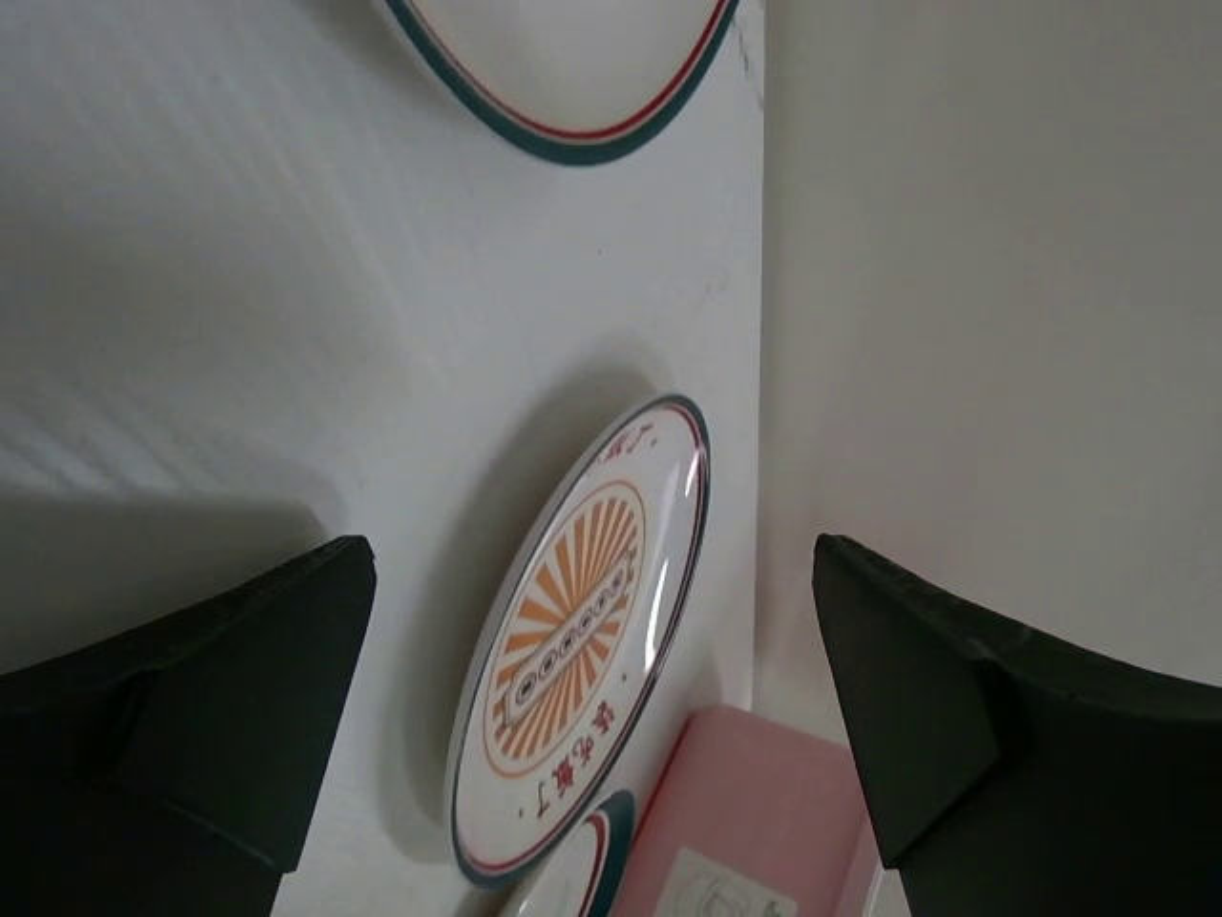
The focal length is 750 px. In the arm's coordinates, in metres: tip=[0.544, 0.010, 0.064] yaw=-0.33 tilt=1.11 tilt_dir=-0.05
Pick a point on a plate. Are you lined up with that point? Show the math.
Plate: at (587, 612)
Spot straight below the gripper: (406, 486)
Gap right in the picture ~ 0.068 m
Gap up in the picture ~ -0.106 m
Picture right, in the arm's axes = (cos(yaw), sin(yaw)) = (cos(-0.33), sin(-0.33)) = (0.946, -0.324)
Picture up, in the arm's axes = (-sin(yaw), cos(yaw)) = (0.324, 0.946)
Move = gap right * picture right + gap up * picture up = 0.068 * (0.946, -0.324) + (-0.106) * (0.324, 0.946) = (0.030, -0.122) m
Target = tip + move = (0.544, 0.010) + (0.030, -0.122) = (0.574, -0.112) m
Length of the move = sqrt(0.030**2 + (-0.122)**2) = 0.126 m
Lined up (within 0.02 m)? 0.126 >= 0.02, so no
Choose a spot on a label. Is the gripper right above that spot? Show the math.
Label: at (701, 887)
Spot straight below the gripper: (406, 486)
Gap right in the picture ~ 0.122 m
Gap up in the picture ~ -0.390 m
Picture right, in the arm's axes = (cos(yaw), sin(yaw)) = (cos(-0.33), sin(-0.33)) = (0.946, -0.324)
Picture up, in the arm's axes = (-sin(yaw), cos(yaw)) = (0.324, 0.946)
Move = gap right * picture right + gap up * picture up = 0.122 * (0.946, -0.324) + (-0.390) * (0.324, 0.946) = (-0.011, -0.408) m
Target = tip + move = (0.544, 0.010) + (-0.011, -0.408) = (0.533, -0.398) m
Length of the move = sqrt((-0.011)**2 + (-0.408)**2) = 0.408 m
Lined up (within 0.02 m)? 0.408 >= 0.02, so no
